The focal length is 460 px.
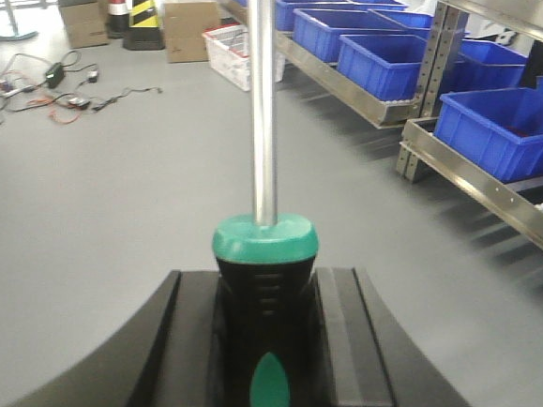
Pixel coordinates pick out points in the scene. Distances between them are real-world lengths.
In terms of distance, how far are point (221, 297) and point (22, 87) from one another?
294.5 cm

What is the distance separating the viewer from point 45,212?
1805 mm

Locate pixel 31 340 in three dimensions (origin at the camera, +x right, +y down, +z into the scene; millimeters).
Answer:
(-702, 401, 1374)

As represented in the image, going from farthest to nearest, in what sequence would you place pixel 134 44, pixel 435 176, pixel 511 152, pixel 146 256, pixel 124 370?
pixel 134 44, pixel 435 176, pixel 146 256, pixel 511 152, pixel 124 370

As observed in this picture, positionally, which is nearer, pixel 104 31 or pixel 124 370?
pixel 124 370

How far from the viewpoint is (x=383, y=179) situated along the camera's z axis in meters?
2.071

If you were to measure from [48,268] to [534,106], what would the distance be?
1.859m

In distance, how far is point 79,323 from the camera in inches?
56.09

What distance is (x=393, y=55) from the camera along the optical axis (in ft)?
7.094

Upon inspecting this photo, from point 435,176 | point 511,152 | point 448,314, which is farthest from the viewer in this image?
point 435,176

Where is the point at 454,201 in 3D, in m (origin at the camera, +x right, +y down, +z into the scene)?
(0.770, -0.011, 1.967)

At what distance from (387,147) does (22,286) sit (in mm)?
1669

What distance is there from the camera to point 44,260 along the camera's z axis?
161.5 cm

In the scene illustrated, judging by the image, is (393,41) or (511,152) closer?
(511,152)

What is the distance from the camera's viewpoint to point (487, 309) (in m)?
1.538

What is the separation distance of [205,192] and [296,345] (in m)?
1.851

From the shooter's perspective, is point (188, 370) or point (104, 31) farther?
point (104, 31)

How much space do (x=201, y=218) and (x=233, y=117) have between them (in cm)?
83.1

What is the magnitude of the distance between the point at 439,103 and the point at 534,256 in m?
0.662

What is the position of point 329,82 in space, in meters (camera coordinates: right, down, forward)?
(0.267, -0.558, 2.107)

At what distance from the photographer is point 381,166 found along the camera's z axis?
2.153 m

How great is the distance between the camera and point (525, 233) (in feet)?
4.595

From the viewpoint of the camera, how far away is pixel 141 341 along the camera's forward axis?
88 mm
